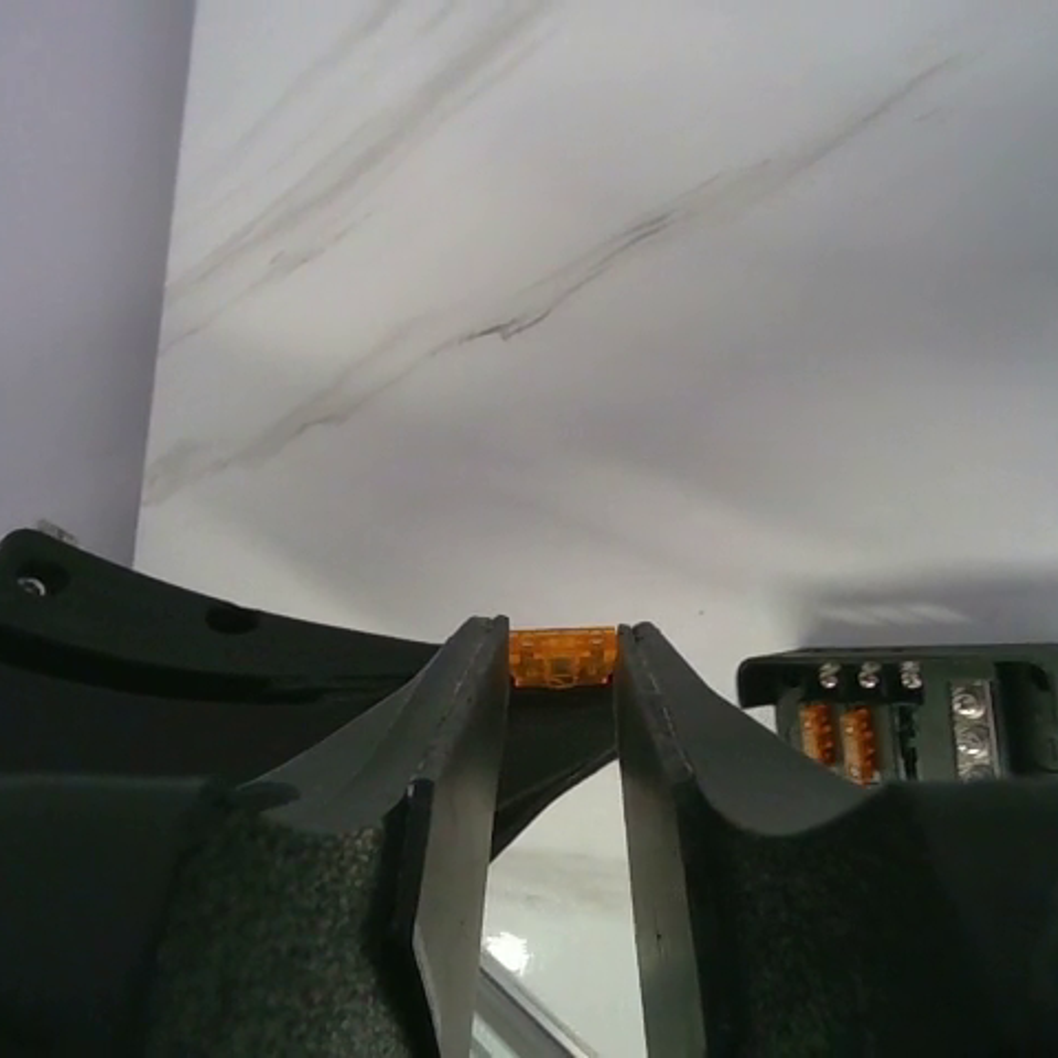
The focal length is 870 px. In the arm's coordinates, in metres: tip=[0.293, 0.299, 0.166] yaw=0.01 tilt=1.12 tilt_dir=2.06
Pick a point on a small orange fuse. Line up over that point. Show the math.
Small orange fuse: pixel (563, 657)
Going straight down, the gripper lands at: (563, 638)
Gap right in the picture ~ 0.000 m
Gap up in the picture ~ -0.004 m
Picture right, in the arm's axes = (cos(yaw), sin(yaw)) = (cos(0.01), sin(0.01)) = (1.000, 0.010)
Picture up, in the arm's axes = (-sin(yaw), cos(yaw)) = (-0.010, 1.000)
Move = gap right * picture right + gap up * picture up = 0.000 * (1.000, 0.010) + (-0.004) * (-0.010, 1.000) = (0.000, -0.004) m
New position = tip + move = (0.293, 0.299) + (0.000, -0.004) = (0.293, 0.295) m
Distance to move = sqrt(0.000**2 + (-0.004)**2) = 0.004 m
Lined up to begin with (within 0.02 m)? 0.004 < 0.02, so yes
